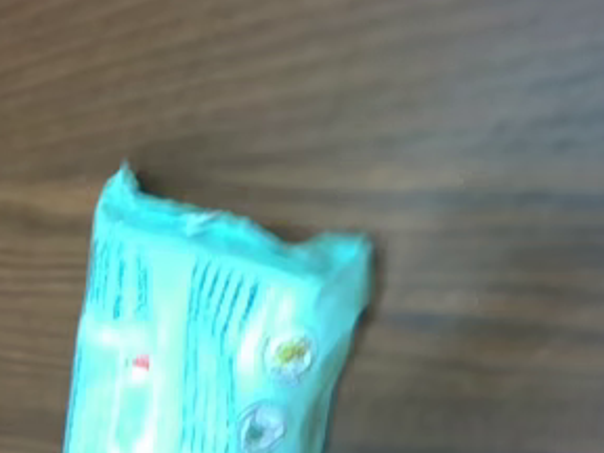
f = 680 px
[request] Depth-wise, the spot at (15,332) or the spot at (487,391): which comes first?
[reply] spot at (487,391)
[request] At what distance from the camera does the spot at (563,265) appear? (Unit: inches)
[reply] 6.5
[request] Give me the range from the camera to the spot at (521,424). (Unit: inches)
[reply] 6.6
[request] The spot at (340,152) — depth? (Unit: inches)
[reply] 7.1
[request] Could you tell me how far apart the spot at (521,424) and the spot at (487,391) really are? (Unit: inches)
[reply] 0.4
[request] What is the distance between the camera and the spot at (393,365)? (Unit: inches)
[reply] 6.9
